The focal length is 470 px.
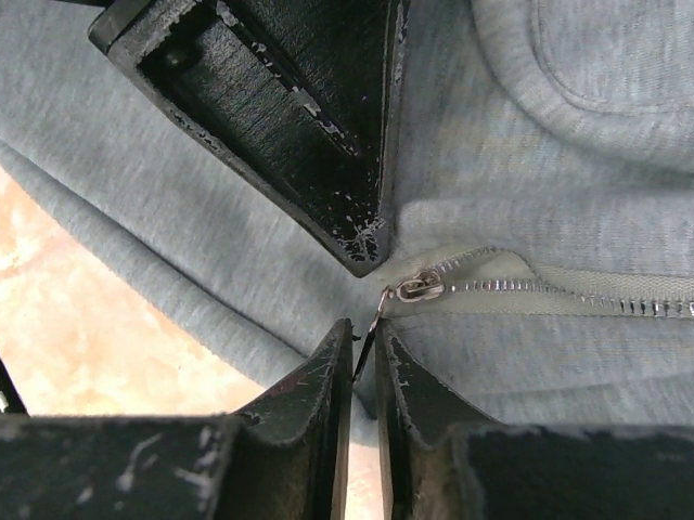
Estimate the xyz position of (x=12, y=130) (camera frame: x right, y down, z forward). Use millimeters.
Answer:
(-118, -46, 173)

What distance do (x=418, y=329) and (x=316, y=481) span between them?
3.31 inches

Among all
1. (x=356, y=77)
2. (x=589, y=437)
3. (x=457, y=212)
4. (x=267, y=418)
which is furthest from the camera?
(x=457, y=212)

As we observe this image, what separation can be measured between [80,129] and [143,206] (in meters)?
0.037

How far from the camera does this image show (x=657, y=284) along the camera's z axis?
11.5 centimetres

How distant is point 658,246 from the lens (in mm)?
114

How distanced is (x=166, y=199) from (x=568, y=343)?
0.485 ft

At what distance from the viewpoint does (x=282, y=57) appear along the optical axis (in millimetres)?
105

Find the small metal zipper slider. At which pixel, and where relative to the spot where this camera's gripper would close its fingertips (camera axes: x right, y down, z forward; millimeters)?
(418, 286), offset (16, -13, -6)

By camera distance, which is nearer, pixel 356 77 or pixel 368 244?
pixel 356 77

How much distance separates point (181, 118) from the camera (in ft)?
0.346

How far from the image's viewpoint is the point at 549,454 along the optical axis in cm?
3.1

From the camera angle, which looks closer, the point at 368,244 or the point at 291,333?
the point at 368,244

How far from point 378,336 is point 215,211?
84 mm

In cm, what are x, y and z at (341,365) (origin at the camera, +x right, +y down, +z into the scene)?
(-0.1, 2.5, 11.2)

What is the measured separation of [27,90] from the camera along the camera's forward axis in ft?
0.563

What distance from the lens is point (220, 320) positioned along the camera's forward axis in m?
0.169

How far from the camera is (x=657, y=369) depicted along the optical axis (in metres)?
0.128
